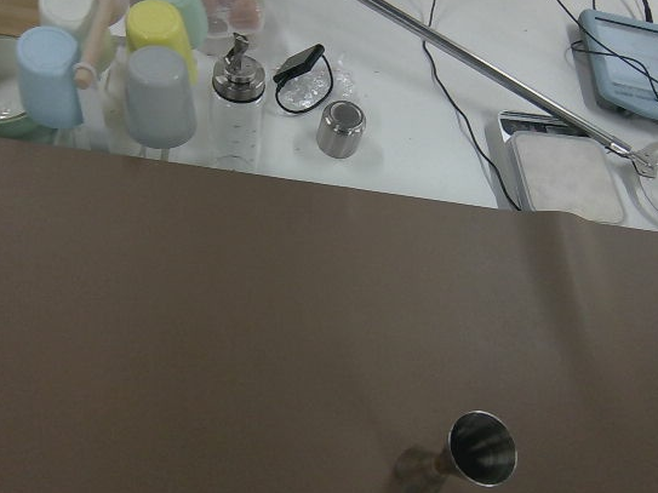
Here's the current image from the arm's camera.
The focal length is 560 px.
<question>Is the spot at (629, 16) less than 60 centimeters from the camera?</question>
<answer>no</answer>
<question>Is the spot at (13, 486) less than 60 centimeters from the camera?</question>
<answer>yes</answer>
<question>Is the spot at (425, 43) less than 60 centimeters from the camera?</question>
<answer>no</answer>
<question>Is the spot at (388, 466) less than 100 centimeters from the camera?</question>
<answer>yes</answer>
